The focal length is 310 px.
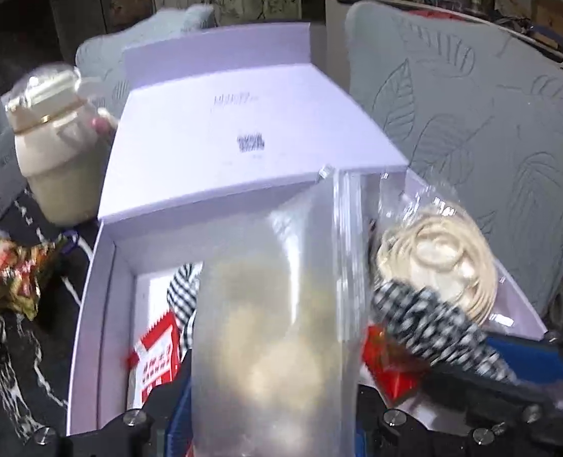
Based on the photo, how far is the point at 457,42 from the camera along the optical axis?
0.34 metres

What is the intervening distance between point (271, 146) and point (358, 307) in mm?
170

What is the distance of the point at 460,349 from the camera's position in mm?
95

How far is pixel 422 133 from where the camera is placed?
1.289 feet

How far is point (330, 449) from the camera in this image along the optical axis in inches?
2.80

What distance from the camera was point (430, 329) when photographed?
100 mm

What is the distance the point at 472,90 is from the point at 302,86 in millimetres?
252

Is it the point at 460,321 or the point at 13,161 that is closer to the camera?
the point at 460,321

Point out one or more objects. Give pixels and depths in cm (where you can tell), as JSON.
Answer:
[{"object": "open lavender box", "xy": [88, 320], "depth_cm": 12.6}, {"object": "clear zip bag", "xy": [273, 340]}]

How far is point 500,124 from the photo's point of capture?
1.088 ft

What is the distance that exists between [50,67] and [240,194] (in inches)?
9.50

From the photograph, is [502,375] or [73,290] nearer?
[502,375]

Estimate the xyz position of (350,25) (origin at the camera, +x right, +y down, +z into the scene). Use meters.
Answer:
(0.104, -0.303, 0.379)

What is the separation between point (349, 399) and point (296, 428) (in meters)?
0.02

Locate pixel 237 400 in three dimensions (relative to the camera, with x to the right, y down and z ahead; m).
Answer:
(-0.013, 0.053, 0.086)

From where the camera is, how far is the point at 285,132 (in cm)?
23.6

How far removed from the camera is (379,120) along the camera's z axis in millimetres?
420

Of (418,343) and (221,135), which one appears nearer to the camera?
(418,343)
